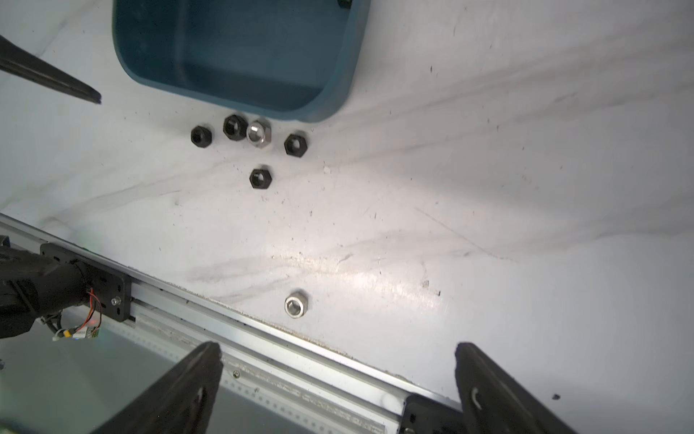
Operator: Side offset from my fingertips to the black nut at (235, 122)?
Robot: Probably 120 mm left.
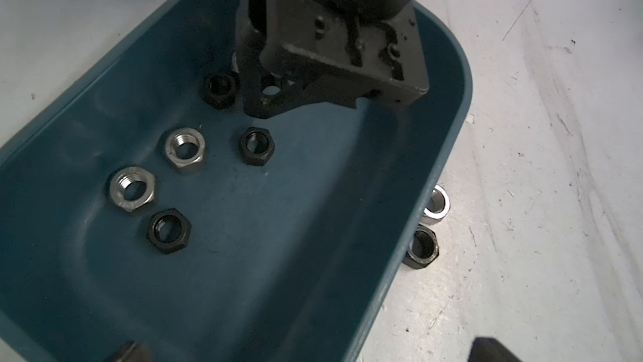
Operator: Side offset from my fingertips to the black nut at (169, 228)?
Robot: Probably 71 mm left.
